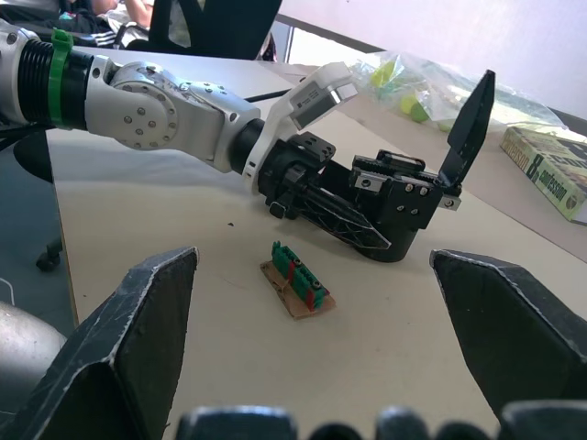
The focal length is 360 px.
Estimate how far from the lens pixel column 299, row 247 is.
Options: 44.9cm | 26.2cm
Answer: 26.2cm
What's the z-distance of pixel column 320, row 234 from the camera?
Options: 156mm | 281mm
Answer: 281mm
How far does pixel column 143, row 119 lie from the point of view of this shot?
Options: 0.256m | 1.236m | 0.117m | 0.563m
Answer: 0.256m
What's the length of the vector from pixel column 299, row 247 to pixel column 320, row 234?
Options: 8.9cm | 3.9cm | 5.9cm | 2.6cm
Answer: 2.6cm
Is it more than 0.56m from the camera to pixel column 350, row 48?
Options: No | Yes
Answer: Yes
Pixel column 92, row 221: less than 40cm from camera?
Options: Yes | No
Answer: Yes
